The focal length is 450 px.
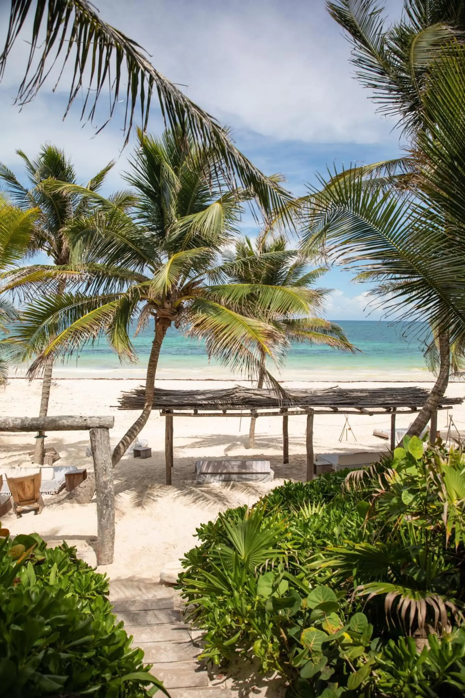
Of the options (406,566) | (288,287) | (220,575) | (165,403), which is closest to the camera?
(406,566)

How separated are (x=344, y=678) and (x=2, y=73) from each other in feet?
13.5

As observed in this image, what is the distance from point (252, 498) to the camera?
9812 millimetres

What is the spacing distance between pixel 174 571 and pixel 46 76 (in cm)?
533

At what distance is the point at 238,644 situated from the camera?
11.5ft

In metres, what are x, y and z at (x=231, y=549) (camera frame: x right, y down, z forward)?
(-0.01, 1.87, 4.17)

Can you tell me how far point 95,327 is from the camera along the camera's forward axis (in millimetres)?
7711

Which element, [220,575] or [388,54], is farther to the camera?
[388,54]

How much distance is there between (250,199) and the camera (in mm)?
3826

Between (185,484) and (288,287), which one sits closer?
(288,287)

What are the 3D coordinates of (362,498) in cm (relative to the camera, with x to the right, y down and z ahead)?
(143, 164, 491)

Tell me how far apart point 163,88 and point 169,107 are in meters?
0.11

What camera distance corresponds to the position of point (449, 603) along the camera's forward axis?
9.00 ft

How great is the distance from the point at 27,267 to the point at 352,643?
8058mm

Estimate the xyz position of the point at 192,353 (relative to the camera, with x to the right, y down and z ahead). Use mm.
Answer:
(-4518, 543, 50781)

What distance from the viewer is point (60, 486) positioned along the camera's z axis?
10.2m

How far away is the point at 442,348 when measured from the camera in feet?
28.8

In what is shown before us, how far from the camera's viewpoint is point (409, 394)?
1150 cm

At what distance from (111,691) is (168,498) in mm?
8189

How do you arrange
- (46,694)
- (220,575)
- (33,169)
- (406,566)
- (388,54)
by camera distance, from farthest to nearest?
(33,169), (388,54), (220,575), (406,566), (46,694)

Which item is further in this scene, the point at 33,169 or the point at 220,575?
the point at 33,169

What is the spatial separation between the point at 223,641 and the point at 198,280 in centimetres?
667

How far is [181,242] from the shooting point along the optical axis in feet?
28.5
